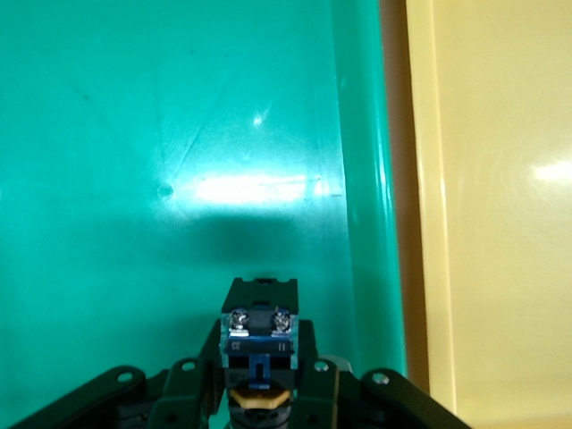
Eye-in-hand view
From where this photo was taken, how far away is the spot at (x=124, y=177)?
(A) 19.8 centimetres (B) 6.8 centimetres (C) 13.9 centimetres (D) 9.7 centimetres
A
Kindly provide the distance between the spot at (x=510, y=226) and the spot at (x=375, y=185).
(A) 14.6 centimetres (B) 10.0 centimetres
B
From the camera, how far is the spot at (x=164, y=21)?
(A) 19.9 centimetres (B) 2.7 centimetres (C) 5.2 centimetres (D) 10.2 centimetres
A
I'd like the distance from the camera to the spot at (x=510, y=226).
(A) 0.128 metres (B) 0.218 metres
B
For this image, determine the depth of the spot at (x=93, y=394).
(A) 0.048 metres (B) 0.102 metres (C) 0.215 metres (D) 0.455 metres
B
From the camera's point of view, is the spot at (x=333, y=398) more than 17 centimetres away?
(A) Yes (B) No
B
